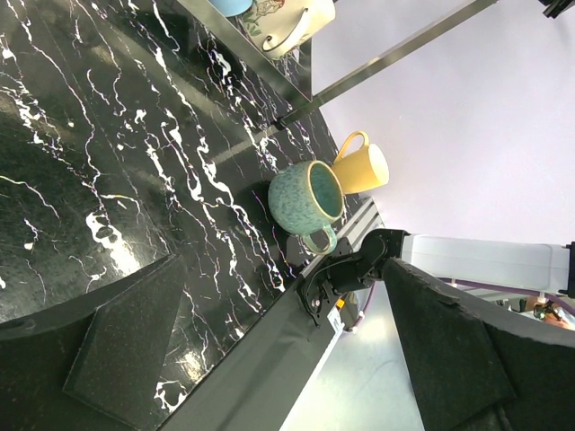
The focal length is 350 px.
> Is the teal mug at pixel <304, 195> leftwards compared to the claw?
No
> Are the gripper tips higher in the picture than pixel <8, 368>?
Yes
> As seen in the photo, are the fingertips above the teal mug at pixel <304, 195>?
No
